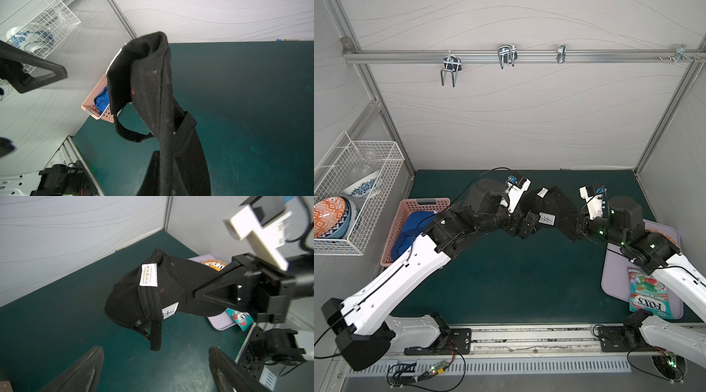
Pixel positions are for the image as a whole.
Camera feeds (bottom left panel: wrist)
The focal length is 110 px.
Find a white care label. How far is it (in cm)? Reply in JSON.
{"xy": [148, 274], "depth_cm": 14.4}
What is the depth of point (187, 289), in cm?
17.3
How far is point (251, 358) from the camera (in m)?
0.396
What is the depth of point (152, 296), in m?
0.139
